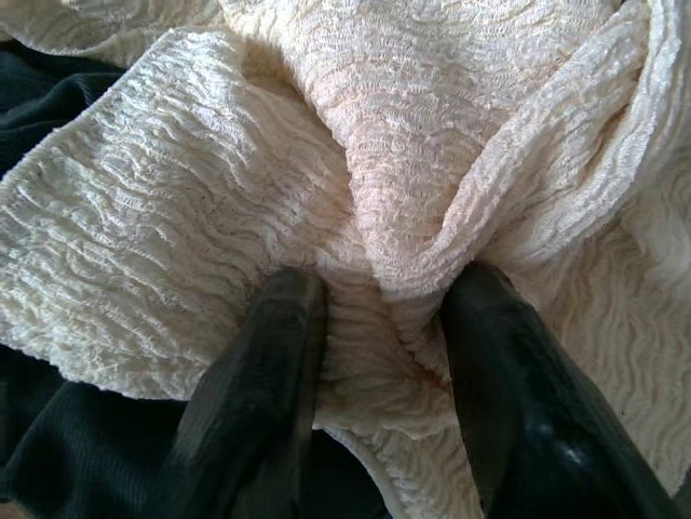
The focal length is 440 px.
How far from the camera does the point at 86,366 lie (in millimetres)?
76

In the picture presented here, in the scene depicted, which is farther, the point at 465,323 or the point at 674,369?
the point at 674,369

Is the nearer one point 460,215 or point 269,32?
point 460,215

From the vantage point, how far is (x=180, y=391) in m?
0.081

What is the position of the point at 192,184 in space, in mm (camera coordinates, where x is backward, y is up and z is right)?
(-91, 15, -32)

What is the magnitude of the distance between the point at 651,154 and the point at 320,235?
0.064 metres

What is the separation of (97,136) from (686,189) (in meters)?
0.130

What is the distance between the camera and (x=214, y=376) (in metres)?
0.063

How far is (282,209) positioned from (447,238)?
0.120ft

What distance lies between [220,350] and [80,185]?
0.043 m

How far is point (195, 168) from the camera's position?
9.2 centimetres

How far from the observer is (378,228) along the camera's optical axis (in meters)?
0.085

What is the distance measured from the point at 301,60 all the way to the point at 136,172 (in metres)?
0.044

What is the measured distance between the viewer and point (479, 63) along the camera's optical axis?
0.309ft

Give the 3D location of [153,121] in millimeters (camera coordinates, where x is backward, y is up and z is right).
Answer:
(-94, 29, -41)

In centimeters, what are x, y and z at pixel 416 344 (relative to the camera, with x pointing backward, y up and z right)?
(-9.0, -1.8, 1.5)

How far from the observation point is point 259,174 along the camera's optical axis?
96 mm

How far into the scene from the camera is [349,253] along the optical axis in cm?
9.1

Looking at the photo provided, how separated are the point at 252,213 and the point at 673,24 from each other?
0.084 m

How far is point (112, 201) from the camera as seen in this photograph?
0.085 meters
